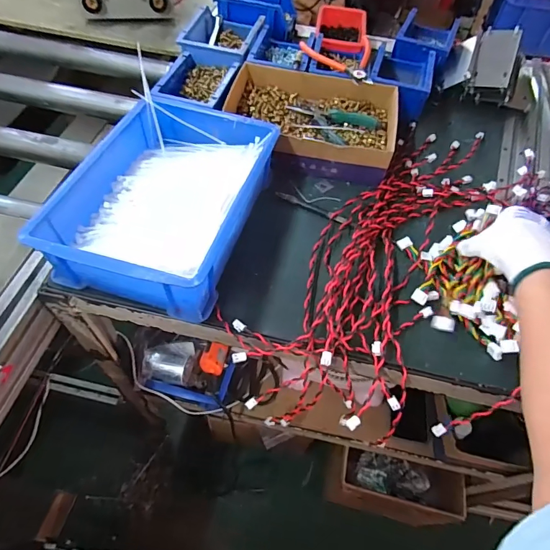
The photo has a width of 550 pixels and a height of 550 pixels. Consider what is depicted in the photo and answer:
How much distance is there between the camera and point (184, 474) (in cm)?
106.6

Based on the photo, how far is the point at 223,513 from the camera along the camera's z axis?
3.373 ft

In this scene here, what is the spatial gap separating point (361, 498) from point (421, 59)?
0.89m

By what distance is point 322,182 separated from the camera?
0.62 metres

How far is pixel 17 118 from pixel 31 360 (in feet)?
5.57

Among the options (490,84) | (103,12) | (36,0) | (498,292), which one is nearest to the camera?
(498,292)

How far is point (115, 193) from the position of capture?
52.8 centimetres

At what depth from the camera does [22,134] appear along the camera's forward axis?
67.4cm

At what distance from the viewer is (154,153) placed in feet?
1.97

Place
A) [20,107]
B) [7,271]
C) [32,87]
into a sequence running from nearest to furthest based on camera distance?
[7,271]
[32,87]
[20,107]

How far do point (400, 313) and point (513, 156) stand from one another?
37.7cm

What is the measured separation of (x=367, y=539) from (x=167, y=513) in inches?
19.72

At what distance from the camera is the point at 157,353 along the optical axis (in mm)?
747

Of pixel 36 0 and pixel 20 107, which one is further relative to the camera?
pixel 20 107

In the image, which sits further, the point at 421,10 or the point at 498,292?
the point at 421,10

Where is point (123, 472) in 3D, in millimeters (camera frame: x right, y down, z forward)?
(-400, 519, 1052)

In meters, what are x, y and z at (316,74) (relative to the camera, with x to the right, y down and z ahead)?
(0.070, -0.338, 0.672)

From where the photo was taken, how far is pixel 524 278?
0.38 meters

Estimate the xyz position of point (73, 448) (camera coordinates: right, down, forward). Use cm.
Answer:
(-55.4, 47.7, 110.0)

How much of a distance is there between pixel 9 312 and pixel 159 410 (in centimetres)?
73.4

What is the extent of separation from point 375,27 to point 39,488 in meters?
2.14

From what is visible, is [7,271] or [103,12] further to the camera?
[103,12]

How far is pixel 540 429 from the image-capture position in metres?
0.30
